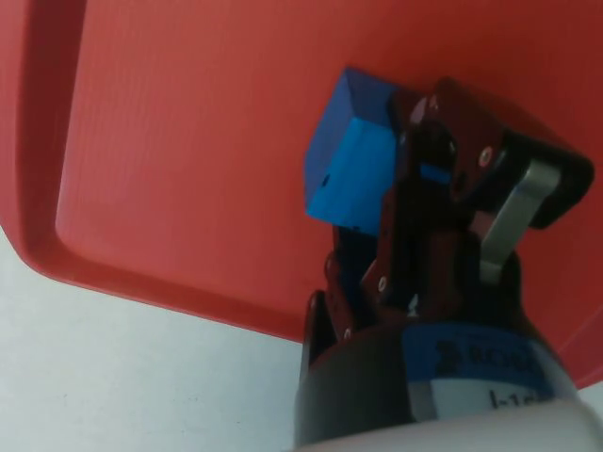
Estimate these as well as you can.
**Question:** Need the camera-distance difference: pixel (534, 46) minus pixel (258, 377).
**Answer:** -154 millimetres.

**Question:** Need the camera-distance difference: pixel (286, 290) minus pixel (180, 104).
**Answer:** 75 millimetres.

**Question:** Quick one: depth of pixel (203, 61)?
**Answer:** 255 millimetres.

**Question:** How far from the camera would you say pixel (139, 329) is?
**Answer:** 374 millimetres.

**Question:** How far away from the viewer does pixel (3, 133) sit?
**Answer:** 250 millimetres.

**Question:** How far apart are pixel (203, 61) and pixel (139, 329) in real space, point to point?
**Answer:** 193 millimetres.

